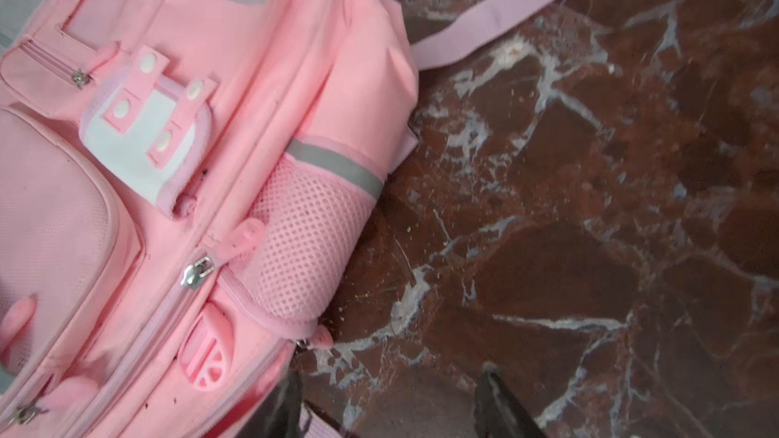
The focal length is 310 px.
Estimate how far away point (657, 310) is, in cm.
14.2
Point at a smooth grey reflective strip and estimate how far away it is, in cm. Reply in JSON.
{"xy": [322, 158], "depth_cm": 15.3}
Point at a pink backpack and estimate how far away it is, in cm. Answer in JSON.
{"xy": [184, 137], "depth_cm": 15.6}
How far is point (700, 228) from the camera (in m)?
0.14
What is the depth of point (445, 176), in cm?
18.9
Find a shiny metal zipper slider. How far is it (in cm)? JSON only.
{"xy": [202, 267], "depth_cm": 15.3}
